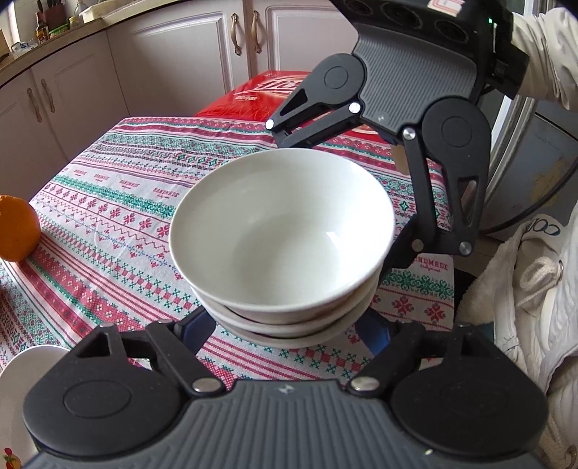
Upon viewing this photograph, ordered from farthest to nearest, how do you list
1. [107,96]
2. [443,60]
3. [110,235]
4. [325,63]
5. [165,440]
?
1. [107,96]
2. [110,235]
3. [325,63]
4. [443,60]
5. [165,440]

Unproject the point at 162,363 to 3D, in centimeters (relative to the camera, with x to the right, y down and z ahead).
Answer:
(-3.9, 3.8, 7.2)

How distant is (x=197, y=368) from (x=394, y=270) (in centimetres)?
18.7

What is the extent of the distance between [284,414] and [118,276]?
22.8cm

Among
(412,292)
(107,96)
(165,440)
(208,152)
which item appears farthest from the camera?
(107,96)

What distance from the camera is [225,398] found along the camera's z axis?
0.05 m

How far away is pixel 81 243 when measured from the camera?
0.785 ft

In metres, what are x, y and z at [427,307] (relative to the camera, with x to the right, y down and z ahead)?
(0.112, 0.052, 0.189)

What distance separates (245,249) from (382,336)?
93 mm

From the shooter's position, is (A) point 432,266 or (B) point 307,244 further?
(A) point 432,266

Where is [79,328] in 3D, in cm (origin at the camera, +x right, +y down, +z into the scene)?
(-18.2, 7.6, 17.7)

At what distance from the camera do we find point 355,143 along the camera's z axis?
335mm

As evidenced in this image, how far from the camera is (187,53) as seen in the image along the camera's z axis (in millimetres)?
694

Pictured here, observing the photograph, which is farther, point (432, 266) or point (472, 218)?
point (432, 266)

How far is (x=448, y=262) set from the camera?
0.22 m

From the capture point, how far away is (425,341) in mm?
93

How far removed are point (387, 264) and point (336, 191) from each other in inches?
2.09

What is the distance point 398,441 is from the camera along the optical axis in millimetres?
38

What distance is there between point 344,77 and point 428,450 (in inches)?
7.43

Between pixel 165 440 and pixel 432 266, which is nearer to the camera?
pixel 165 440

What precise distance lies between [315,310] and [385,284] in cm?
12.8

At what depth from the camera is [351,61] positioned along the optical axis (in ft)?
0.47

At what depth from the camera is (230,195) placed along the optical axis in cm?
16.2
